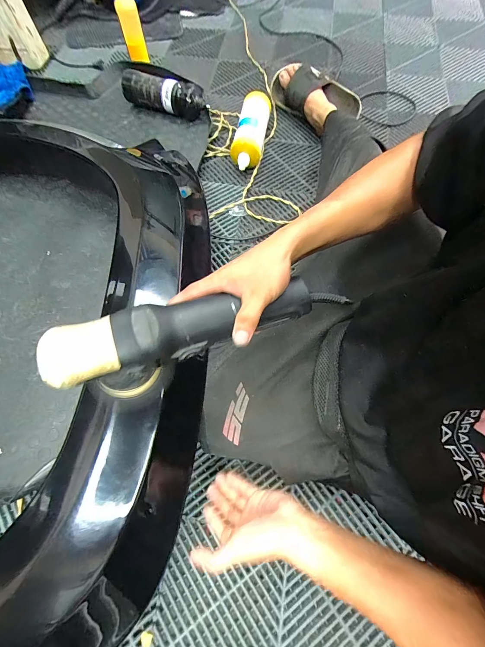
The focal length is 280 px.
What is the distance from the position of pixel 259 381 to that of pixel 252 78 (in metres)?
1.035

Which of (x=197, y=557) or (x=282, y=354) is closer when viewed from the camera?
(x=197, y=557)

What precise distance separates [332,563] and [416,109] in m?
1.177

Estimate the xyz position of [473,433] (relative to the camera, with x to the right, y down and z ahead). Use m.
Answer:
(0.152, 0.072, 0.184)

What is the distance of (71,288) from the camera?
650 millimetres

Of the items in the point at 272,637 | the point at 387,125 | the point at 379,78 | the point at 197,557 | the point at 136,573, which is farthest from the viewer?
the point at 379,78

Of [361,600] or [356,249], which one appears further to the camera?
[356,249]

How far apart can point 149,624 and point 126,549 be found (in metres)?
0.166

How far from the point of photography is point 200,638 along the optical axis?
0.442 m

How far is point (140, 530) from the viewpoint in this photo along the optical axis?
0.411 meters

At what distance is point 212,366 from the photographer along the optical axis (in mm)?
465

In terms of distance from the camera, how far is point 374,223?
13.67 inches

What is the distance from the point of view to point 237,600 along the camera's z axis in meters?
0.458

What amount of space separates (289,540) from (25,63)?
1.512m

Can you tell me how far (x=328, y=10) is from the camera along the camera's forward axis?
1.106 meters

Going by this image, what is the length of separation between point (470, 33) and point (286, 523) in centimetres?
164.4

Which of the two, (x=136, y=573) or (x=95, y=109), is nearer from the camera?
(x=136, y=573)

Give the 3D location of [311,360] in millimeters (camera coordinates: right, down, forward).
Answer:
(112, 60, 457)

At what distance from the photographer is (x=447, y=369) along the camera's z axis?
0.227 metres

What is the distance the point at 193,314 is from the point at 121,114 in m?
0.902

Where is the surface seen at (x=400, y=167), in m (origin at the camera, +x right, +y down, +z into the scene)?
(0.186, -0.183, 0.328)

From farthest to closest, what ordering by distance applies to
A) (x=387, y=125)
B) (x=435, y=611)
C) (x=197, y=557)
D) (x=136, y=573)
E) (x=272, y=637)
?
(x=387, y=125), (x=272, y=637), (x=136, y=573), (x=197, y=557), (x=435, y=611)

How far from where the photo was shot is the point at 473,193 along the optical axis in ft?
0.794
